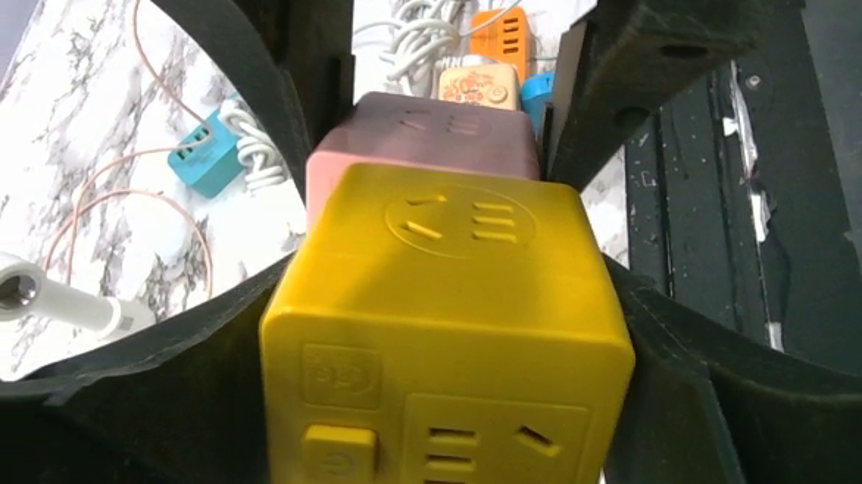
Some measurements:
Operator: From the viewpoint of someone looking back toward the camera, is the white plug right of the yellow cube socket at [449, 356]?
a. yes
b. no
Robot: a
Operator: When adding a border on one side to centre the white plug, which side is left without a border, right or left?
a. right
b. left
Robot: a
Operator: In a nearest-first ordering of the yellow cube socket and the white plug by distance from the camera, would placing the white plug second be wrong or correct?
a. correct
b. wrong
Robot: a
